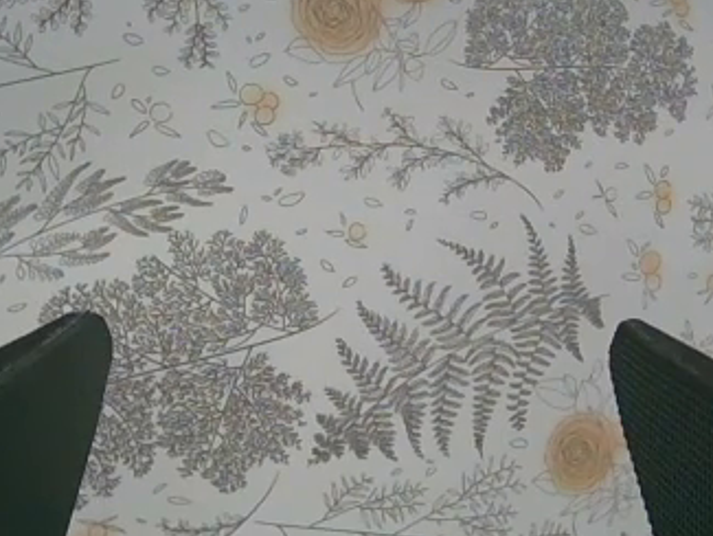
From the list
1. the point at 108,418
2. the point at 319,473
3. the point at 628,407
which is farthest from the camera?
the point at 319,473

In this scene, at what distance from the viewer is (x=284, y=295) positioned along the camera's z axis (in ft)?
1.168

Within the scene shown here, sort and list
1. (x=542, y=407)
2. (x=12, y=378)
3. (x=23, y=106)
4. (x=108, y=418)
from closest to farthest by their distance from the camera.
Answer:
(x=12, y=378) < (x=23, y=106) < (x=108, y=418) < (x=542, y=407)

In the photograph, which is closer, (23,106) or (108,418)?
(23,106)

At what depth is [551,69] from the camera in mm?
392

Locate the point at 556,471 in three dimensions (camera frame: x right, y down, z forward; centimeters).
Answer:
(9.5, 9.7, 41.4)

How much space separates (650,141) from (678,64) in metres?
0.042

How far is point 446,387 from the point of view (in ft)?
1.274

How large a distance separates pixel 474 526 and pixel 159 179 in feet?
0.697

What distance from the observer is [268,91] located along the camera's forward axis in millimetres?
345

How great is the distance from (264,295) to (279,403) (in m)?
0.046

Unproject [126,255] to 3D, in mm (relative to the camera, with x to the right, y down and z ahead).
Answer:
(-88, -5, 331)

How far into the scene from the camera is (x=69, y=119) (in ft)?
1.045

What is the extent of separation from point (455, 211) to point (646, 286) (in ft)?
0.371

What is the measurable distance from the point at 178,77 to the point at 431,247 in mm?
129

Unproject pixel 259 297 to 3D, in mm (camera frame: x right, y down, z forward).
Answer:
(-39, 12, 352)

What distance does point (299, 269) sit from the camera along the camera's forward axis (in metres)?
0.357

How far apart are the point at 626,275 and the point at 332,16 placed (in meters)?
0.190

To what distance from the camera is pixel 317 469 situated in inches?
14.53

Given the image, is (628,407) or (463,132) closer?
(628,407)

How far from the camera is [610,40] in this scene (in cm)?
40.3

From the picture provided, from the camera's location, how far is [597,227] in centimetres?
41.0

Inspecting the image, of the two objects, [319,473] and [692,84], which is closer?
[319,473]
